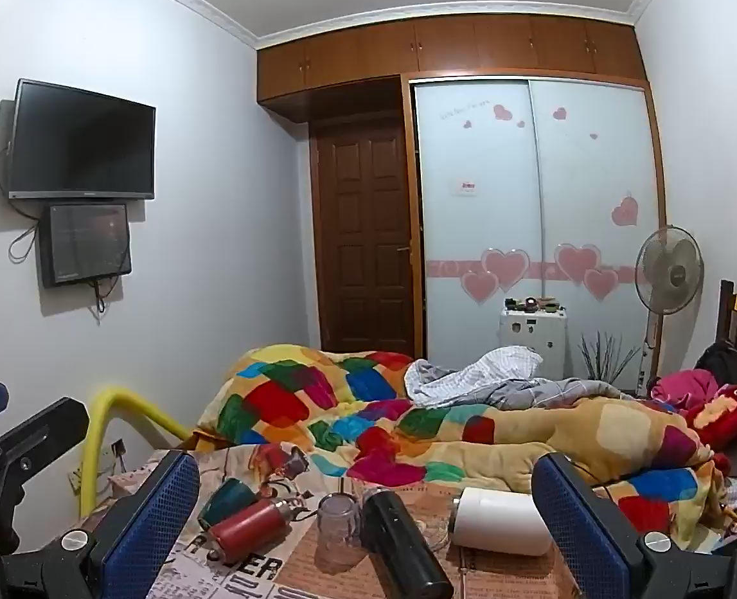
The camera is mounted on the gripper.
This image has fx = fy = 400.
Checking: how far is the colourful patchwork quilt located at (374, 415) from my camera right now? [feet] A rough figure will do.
4 feet
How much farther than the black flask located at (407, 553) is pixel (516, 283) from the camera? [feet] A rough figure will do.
6 feet
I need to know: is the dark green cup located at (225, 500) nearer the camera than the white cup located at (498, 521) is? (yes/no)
no
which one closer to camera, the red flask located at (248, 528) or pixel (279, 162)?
the red flask located at (248, 528)
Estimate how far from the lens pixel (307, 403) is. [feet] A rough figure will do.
3 feet
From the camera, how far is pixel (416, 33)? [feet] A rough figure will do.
7 feet
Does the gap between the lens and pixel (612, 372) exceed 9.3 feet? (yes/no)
no
